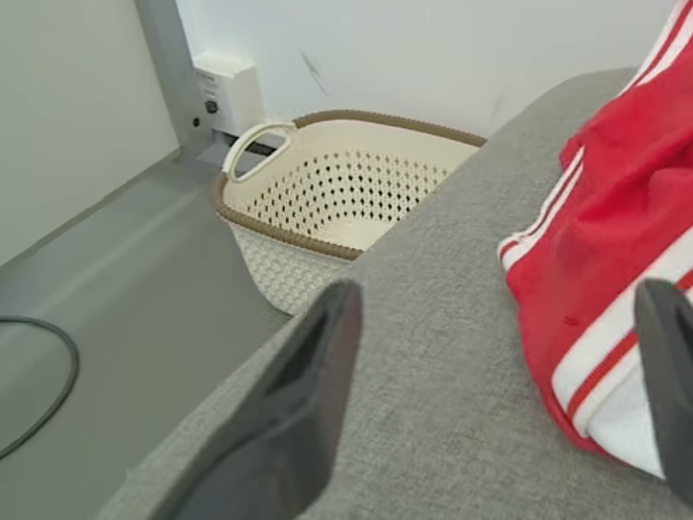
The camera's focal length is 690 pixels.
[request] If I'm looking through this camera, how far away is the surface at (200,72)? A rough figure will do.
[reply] around 789 mm
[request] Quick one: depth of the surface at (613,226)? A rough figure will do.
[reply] around 160 mm
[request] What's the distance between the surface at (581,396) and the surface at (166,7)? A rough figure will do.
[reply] around 699 mm
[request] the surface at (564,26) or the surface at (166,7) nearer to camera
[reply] the surface at (564,26)
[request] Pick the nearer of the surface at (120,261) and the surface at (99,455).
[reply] the surface at (99,455)
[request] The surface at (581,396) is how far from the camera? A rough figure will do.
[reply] around 156 mm
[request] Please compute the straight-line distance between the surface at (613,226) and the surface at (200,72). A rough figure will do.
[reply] around 692 mm
